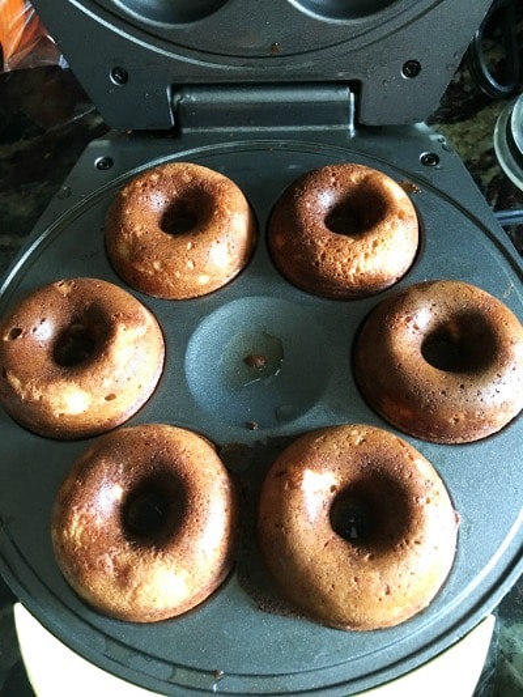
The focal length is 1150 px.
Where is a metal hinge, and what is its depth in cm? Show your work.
Location: (264, 107)
Opposite edges: (173, 107), (354, 107)
Apparent size = 354 − 173 = 181 px
Physical size ≈ 8.0 cm
Distance from the camera = focal length × physical size ÷ apparent size = 1150 × 8.0 ÷ 181 = 50.8 cm
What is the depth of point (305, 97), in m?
0.501
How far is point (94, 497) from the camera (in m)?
0.422
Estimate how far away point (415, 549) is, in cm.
40.8
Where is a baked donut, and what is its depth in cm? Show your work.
Location: (356, 527)
Opposite edges: (303, 436), (408, 616)
Apparent size = √((408 − 303)² + (616 − 436)²) = 208 px
Physical size ≈ 7.5 cm
Distance from the camera = focal length × physical size ÷ apparent size = 1150 × 7.5 ÷ 208 = 41.5 cm
